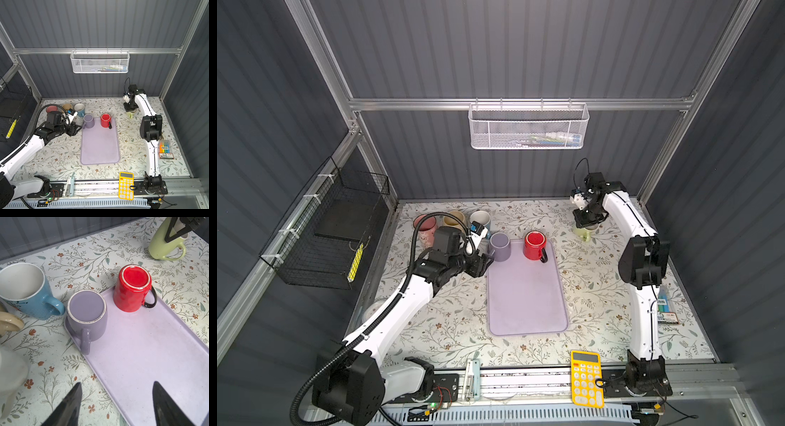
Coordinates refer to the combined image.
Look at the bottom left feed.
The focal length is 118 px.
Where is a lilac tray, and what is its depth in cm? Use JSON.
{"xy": [158, 352], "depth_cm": 30.0}
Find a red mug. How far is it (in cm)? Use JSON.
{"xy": [132, 289], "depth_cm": 26.3}
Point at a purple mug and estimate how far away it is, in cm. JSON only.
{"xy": [87, 313], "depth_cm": 22.3}
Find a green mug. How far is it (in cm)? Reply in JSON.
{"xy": [161, 247], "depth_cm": 37.6}
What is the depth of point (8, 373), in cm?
17.2
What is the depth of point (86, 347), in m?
0.231
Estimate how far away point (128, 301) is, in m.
0.294
